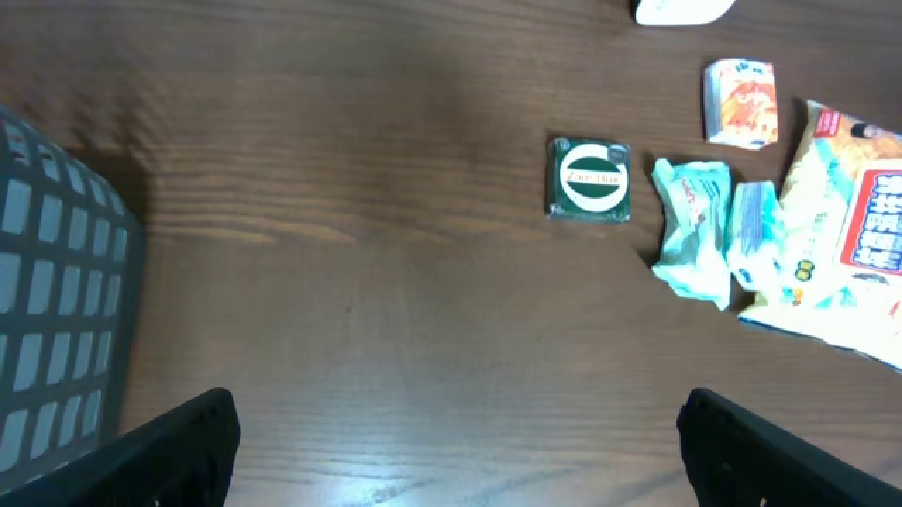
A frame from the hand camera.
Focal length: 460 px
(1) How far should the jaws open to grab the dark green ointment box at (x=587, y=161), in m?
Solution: 0.065 m
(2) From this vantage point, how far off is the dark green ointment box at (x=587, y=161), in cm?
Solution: 37.0 cm
